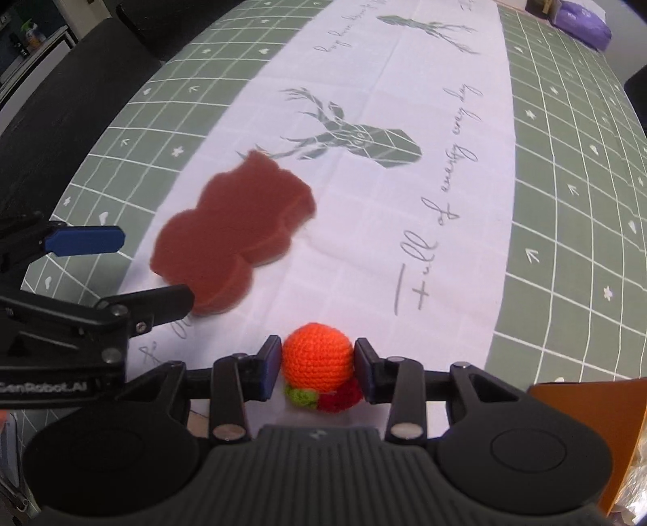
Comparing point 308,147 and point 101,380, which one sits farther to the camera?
point 308,147

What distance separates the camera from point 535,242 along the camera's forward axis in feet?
0.673

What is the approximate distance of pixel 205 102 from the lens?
0.293 m

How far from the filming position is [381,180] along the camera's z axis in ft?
0.770

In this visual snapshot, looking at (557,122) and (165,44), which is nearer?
(557,122)

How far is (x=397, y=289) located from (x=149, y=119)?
347mm

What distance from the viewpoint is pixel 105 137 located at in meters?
0.306

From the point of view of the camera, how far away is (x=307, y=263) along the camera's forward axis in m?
0.219

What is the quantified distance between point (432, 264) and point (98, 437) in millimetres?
213

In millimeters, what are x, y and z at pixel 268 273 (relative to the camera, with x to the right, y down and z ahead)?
(-37, 1, 219)

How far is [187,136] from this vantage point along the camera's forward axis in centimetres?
27.7

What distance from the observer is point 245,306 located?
0.213 meters

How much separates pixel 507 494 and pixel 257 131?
30.5 cm

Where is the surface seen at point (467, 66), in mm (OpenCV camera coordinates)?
(185, -259, 281)

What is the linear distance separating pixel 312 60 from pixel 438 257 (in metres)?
0.279

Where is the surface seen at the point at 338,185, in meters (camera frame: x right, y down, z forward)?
(0.015, -0.070, 0.237)

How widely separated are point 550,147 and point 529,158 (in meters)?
0.045

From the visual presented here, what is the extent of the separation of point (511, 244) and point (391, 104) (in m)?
0.176

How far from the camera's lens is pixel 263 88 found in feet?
0.950

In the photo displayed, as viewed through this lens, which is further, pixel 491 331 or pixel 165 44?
pixel 165 44

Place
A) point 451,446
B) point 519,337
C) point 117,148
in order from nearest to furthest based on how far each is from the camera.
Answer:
point 451,446 < point 519,337 < point 117,148

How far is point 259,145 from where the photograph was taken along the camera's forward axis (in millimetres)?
260

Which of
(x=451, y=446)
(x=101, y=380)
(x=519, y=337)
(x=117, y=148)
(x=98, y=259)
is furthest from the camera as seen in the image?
(x=117, y=148)
